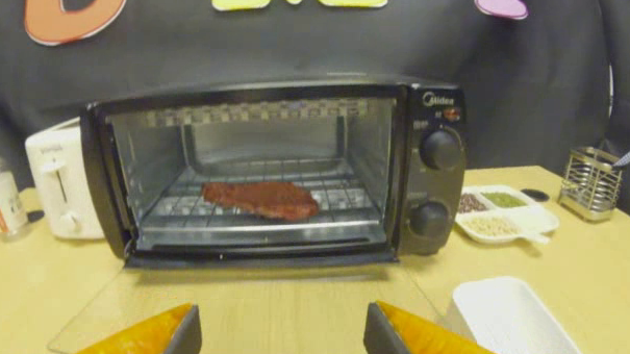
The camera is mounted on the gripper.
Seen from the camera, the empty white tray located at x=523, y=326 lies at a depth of 182 mm.
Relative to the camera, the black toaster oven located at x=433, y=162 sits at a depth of 272 mm.
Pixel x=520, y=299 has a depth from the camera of 207 mm.
